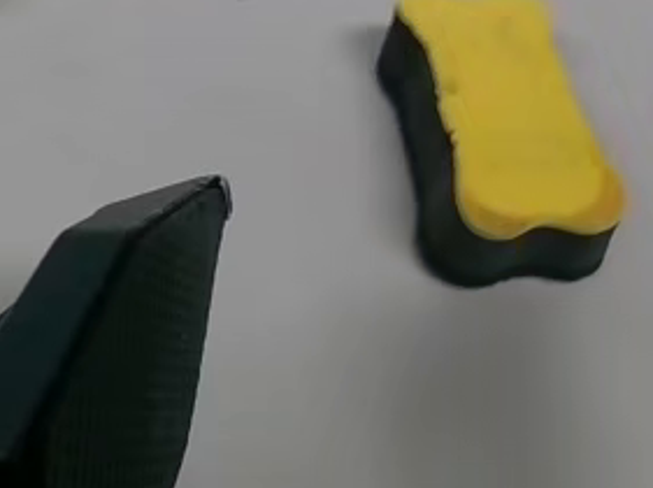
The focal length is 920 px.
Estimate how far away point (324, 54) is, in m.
0.203
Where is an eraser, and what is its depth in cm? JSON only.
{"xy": [521, 196], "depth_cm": 16.1}
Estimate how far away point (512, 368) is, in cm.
15.5
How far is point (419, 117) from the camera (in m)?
0.181
